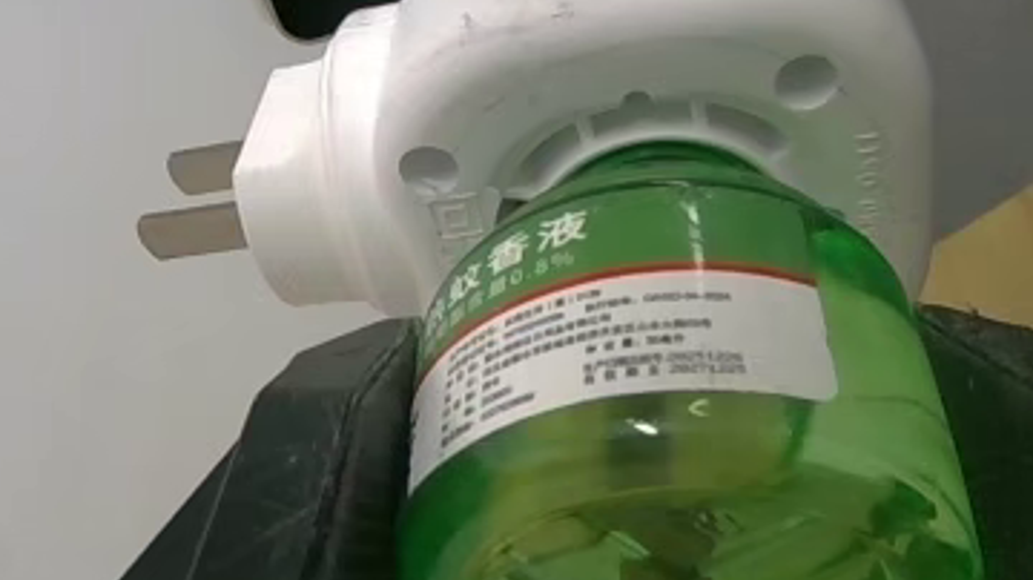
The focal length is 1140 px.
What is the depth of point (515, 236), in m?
0.083
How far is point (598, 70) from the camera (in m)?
0.095
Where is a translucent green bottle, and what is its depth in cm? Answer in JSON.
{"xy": [684, 526], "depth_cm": 7.2}
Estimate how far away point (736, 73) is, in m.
0.095
